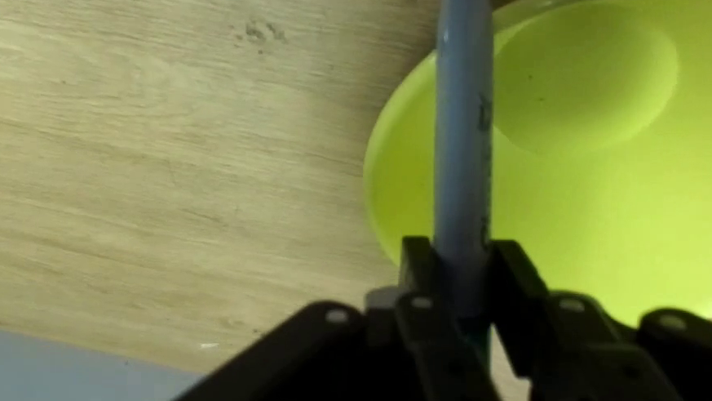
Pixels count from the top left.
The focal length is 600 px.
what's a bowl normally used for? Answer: holding food
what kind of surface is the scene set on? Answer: it's a light surface with a wood-grain look.
Camera-wise, the surface at x=8, y=121 or the surface at x=490, y=62, which is closer? Answer: Looking at the surface at x=8, y=121 and the surface at x=490, y=62, what sits nearer the lens is the surface at x=490, y=62.
Measured from the camera, is the surface at x=554, y=256 farther than the marker located at x=462, y=123? Answer: yep
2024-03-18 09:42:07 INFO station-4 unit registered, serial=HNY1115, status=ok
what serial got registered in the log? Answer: HNY1115
Can you estimate how far the surface at x=655, y=160 is from the marker located at x=462, y=123? Round it. Answer: As the crow flies, the marker located at x=462, y=123 to the surface at x=655, y=160 is 16 cm.
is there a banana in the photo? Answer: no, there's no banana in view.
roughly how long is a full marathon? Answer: about 42 kilometres
